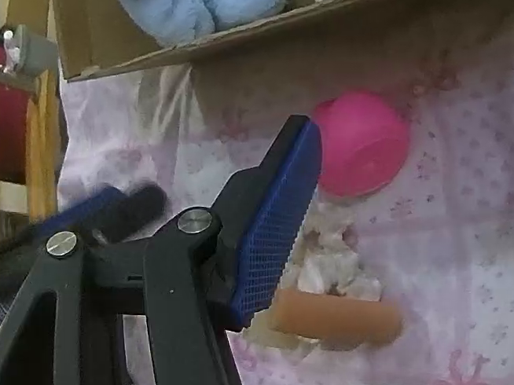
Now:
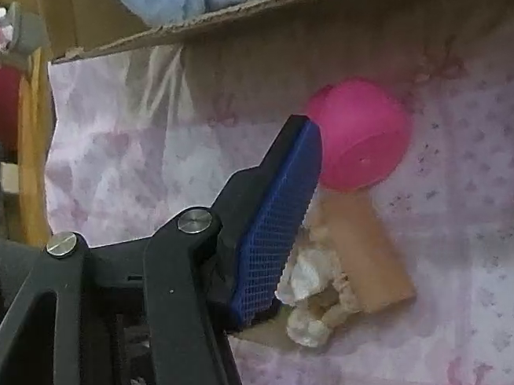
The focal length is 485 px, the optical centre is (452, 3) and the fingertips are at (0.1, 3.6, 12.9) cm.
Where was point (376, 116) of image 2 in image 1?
[376, 126]
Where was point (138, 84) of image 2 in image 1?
[150, 102]
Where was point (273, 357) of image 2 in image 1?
[278, 357]
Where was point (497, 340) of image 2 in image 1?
[495, 333]
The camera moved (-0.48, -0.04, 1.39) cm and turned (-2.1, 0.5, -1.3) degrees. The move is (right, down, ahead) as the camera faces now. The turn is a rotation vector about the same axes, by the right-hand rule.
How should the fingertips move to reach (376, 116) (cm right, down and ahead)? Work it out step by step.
Same point in image 1: (376, 126)
Lens distortion: small
Corrected for the turn = (376, 126) rotated by (2.1, -0.5, 1.3) degrees = (370, 106)
Shift in y = 106 − 116 = -10 px
Pixels from centre = 106 − 3 = 103 px
Depth = (focal length × move down − pixels from centre × move ahead) / shift = (485 × (-0.04) − 103 × 1.39) / (-10) = (-19.4 − 143.17) / (-10) = -162.57 / (-10) = 16.3 cm
Right of the camera = (x − centre x) × depth / focal length = (376 − 452) × 16.3 / 485 = -2.6 cm
Down from the camera = (y − centre y) × depth / focal length = (116 − 3) × 16.3 / 485 = 3.8 cm
Offset = (right, down, depth) − fingertips = (-2.6, 3.8, 16.3) − (0.1, 3.6, 12.9) = (-2.7, 0.2, 3.4) cm
Is that point where the fingertips would close? no
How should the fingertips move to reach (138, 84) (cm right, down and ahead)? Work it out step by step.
Same point in image 1: (150, 102)
Lens distortion: too large to triangulate
Depth ≈ 27.0 cm
Right of the camera ≈ -20.9 cm
Down from the camera ≈ 5.4 cm
Offset = (right, down, depth) − fingertips = (-20.9, 5.4, 27.0) − (0.1, 3.6, 12.9) = (-21.0, 1.8, 14.1) cm
Is that point where the fingertips would close? no
